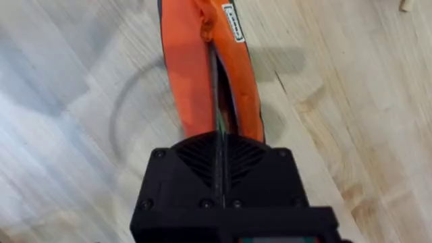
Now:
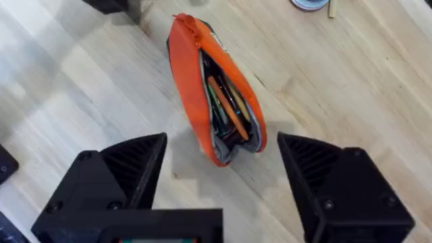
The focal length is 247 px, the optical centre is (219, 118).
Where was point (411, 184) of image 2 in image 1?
[419, 233]
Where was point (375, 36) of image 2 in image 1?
out of view
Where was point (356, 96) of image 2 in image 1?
[396, 125]
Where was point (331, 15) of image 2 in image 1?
[404, 7]
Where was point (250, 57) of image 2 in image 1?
[275, 46]
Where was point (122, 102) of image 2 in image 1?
[82, 77]
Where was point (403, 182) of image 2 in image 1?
[411, 230]
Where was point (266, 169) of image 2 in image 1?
hidden
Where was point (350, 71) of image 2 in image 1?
[401, 91]
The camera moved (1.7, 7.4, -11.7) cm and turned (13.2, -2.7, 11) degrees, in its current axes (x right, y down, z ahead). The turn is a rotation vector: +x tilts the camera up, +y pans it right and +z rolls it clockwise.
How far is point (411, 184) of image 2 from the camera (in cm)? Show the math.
In image 1: (419, 233)
Lens distortion: small
Without the rotation = (419, 233) rotated by (-13.2, 2.7, -11) degrees = (496, 267)
Shift in x = 496 − 411 = 85 px
Pixels from centre = 496 − 219 = 277 px
Depth = (focal length × move right − pixels from centre × move ahead) / shift = (247 × 1.7 − 277 × (-11.7)) / 85 = (419.9 − (-3240.9)) / 85 = 3660.8 / 85 = 43.1 cm
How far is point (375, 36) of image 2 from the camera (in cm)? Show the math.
In image 1: out of view, so can't triangulate
Estimated depth ≈ 42.9 cm
